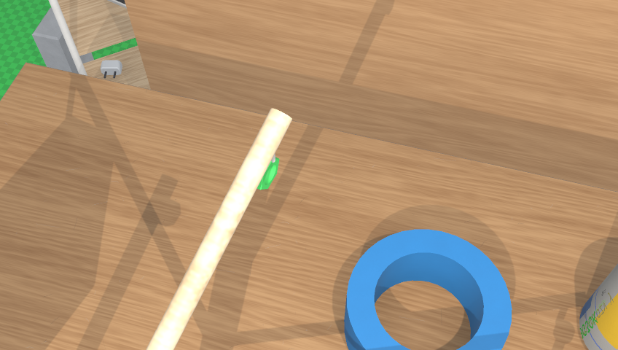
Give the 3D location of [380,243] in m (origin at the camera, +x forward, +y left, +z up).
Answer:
(0.514, -0.053, -0.050)

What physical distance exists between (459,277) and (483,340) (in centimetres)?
5.7

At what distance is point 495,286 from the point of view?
0.49m

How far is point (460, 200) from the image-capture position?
0.59 metres

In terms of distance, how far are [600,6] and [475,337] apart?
1.285 feet

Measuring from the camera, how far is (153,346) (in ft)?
0.79

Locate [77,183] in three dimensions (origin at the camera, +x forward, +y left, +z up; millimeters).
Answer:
(601, 198, -7)

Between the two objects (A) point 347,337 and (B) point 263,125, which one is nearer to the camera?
(B) point 263,125

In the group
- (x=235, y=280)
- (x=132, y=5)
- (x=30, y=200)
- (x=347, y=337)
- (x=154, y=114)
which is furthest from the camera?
(x=132, y=5)

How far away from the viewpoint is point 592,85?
77.9cm

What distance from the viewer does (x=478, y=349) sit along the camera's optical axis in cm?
47.0

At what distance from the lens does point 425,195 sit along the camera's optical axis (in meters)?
0.59

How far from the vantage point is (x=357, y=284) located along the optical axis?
0.50 metres

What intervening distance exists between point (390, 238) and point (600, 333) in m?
0.16

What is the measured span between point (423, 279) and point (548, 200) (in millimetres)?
134

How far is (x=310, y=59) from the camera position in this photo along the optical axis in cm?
87.0

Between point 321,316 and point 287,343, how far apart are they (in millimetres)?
33

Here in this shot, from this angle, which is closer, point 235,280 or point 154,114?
point 235,280

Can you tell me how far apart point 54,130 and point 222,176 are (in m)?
0.16

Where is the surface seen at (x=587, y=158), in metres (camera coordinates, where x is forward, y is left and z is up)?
(0.880, -0.350, 0.021)

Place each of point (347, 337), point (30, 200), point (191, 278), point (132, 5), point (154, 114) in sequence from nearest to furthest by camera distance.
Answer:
point (191, 278)
point (347, 337)
point (30, 200)
point (154, 114)
point (132, 5)

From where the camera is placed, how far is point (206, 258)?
0.24 m
